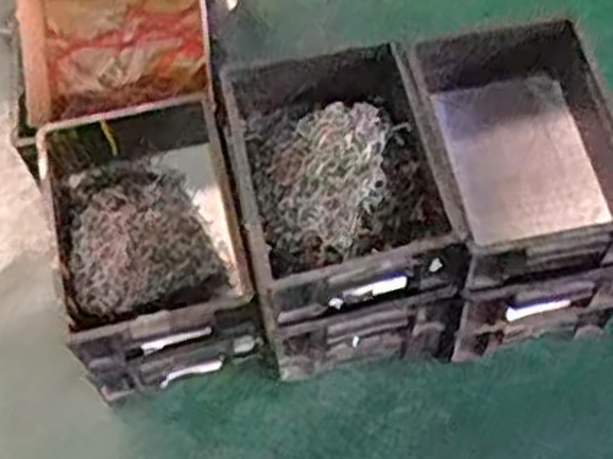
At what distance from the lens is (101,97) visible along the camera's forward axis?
1567 millimetres

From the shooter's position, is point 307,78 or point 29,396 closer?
point 307,78

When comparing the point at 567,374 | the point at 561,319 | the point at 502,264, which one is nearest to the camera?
the point at 502,264

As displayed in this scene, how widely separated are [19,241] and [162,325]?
0.433 m

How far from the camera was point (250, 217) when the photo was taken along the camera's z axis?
1.226 m

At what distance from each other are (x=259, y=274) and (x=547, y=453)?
21.09 inches

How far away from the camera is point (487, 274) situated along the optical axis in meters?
1.200

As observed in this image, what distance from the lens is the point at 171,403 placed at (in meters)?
1.401

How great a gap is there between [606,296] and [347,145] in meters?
0.425

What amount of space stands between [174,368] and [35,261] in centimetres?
30.8

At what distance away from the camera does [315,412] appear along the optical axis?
4.597ft

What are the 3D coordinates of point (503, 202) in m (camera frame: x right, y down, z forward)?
(0.263, -0.036, 1.281)

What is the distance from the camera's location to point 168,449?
136.8 cm

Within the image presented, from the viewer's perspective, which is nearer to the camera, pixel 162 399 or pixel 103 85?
pixel 162 399

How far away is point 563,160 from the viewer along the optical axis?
4.235 ft

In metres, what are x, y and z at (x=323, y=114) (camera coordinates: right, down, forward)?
(0.021, -0.144, 1.207)

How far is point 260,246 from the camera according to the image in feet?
3.944

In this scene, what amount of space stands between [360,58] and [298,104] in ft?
0.349

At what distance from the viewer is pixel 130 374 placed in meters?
1.351

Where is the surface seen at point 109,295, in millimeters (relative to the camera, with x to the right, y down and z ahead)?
(-255, 85, 1270)

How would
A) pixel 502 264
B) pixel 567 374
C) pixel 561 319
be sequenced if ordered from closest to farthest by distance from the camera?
pixel 502 264
pixel 561 319
pixel 567 374

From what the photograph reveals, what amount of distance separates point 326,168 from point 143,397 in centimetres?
45.7

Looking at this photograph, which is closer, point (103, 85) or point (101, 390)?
point (101, 390)
